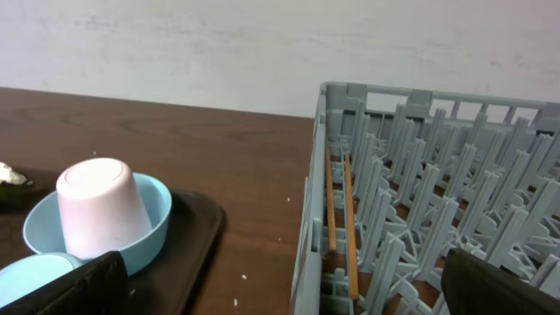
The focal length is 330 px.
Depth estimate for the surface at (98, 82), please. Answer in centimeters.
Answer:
64.3 cm.
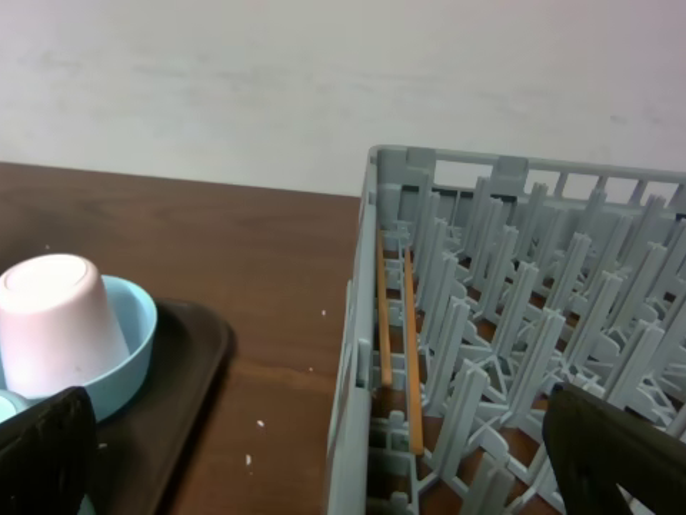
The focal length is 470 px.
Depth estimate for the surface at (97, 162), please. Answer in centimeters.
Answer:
62.2 cm.
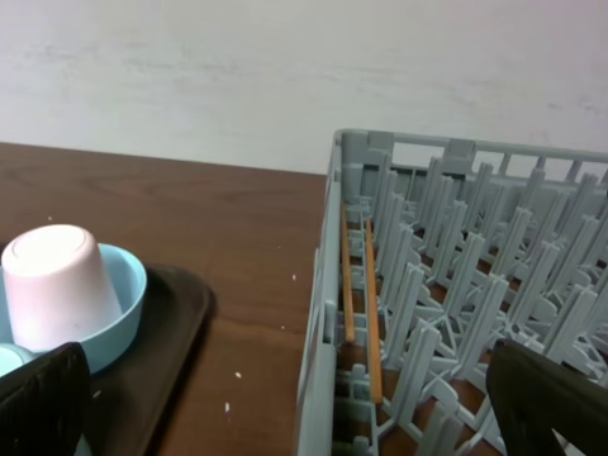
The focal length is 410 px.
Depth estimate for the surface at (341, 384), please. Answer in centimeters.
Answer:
27.9 cm.
